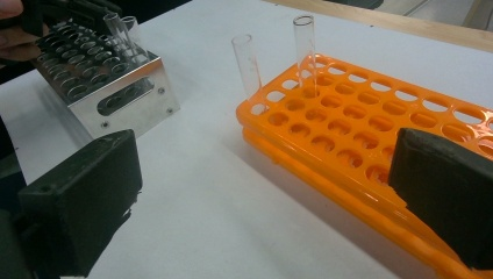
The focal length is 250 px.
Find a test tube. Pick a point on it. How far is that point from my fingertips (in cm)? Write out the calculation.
Where the fingertips would meet: at (266, 158), depth ≈ 11.2 cm
Test tube: at (242, 42), depth ≈ 18.2 cm
Ahead = object depth - fingertip depth = 18.2 - 11.2 = 7.0 cm
Right of the fingertips ≈ -1.1 cm
Down from the fingertips ≈ -7.9 cm
Straight-line distance = √(ahead² + right² + down²) = √(7.0² + (-1.1)² + (-7.9)²) = 10.6 cm
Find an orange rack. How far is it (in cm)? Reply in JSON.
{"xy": [323, 131], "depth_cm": 19.9}
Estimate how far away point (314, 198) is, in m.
0.215
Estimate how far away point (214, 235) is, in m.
0.205
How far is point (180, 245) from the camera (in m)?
0.202
